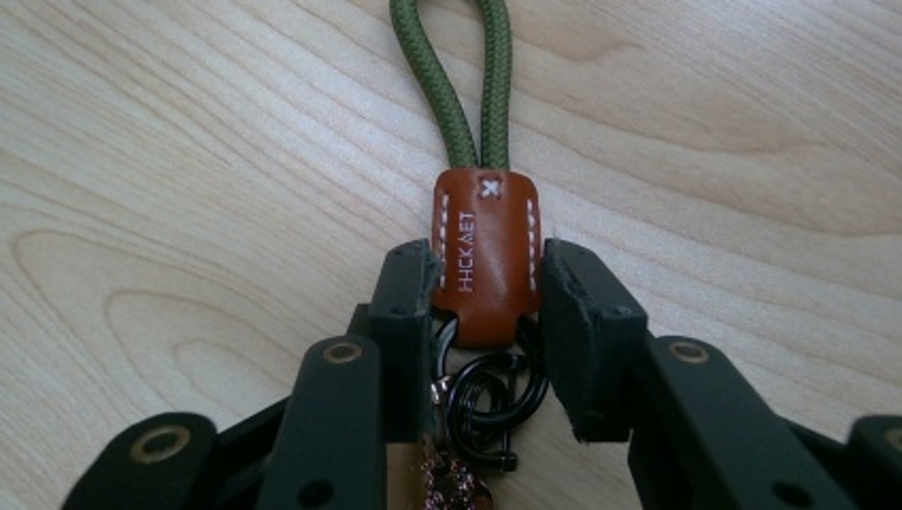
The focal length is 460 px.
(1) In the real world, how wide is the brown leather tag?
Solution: 1.9 cm
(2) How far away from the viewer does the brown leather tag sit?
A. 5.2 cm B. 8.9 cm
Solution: B
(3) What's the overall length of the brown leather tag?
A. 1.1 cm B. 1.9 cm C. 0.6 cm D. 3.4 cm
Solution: D
